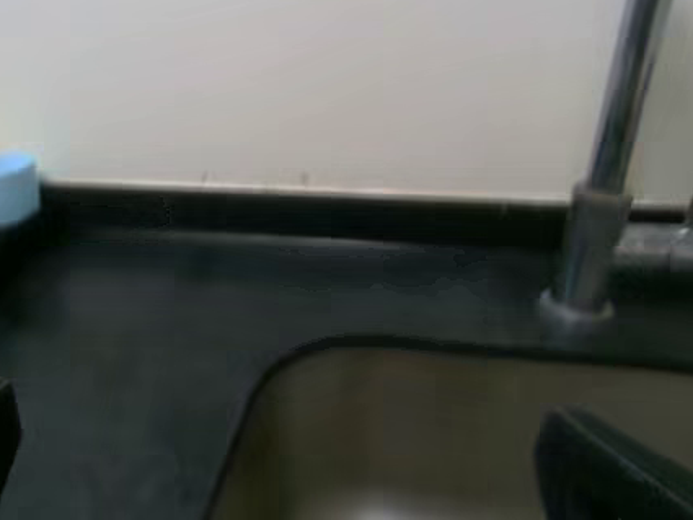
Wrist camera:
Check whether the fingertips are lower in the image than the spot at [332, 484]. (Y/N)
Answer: N.
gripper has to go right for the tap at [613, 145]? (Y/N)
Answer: Y
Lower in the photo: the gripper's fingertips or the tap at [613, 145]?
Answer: In the photo, the gripper's fingertips appear lower than the tap at [613, 145].
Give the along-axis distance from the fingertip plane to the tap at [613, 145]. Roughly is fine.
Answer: Roughly 10 inches ahead of the tips.
